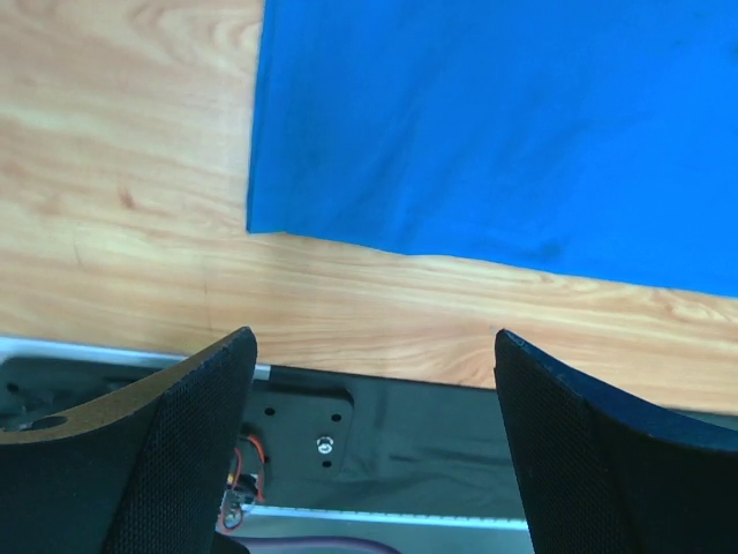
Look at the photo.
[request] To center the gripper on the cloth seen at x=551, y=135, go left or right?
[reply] right
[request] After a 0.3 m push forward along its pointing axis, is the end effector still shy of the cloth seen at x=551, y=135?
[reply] no
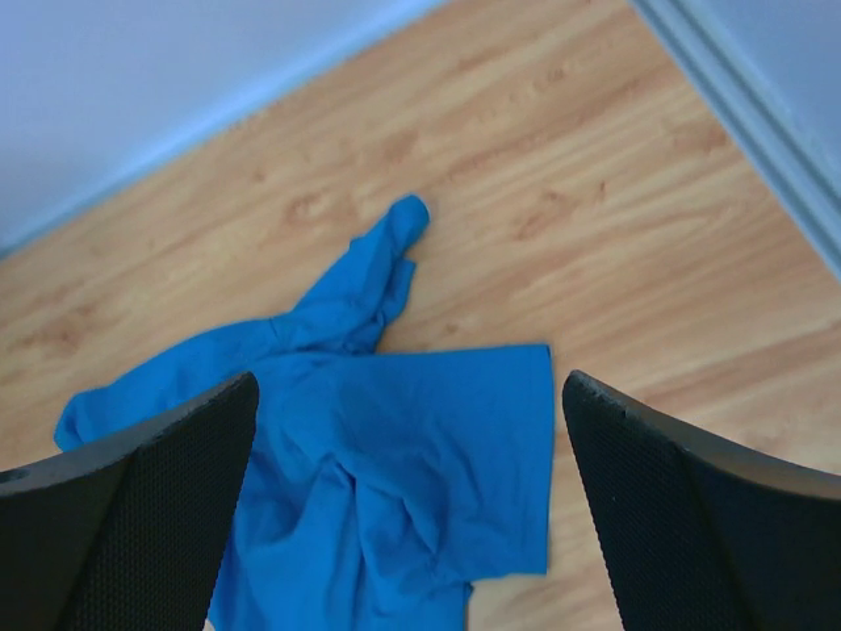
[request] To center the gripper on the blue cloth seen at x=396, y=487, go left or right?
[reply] left
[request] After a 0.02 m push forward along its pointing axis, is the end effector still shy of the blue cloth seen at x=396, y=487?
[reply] yes
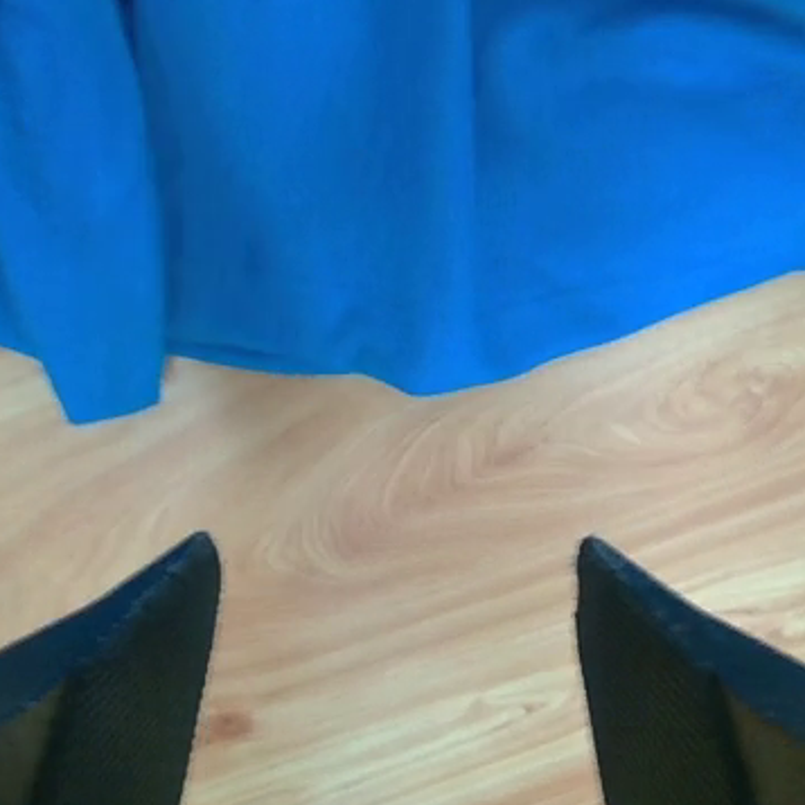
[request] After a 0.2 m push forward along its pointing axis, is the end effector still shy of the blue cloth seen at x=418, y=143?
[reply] no
